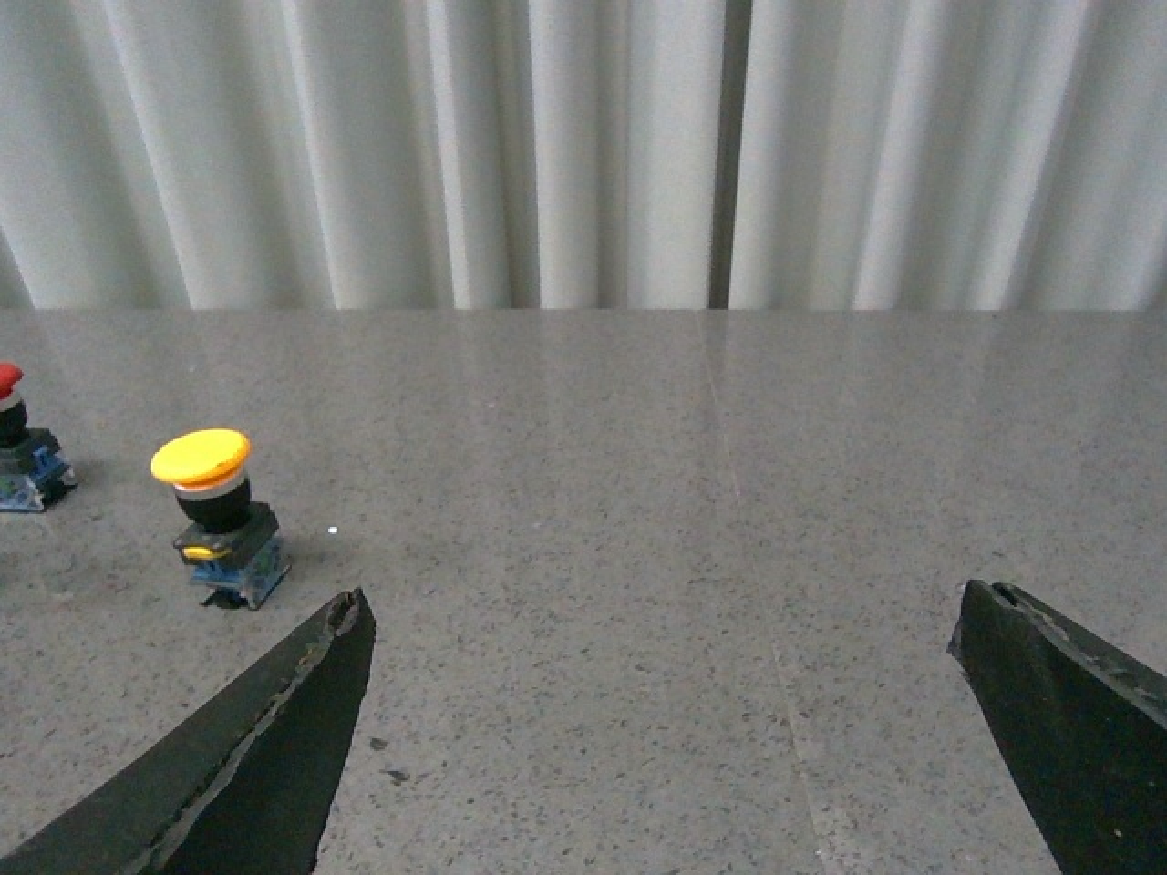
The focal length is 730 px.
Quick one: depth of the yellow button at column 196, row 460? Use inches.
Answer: Somewhere near 11.8 inches.
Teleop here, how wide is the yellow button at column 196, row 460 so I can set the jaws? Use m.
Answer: Approximately 0.038 meters.
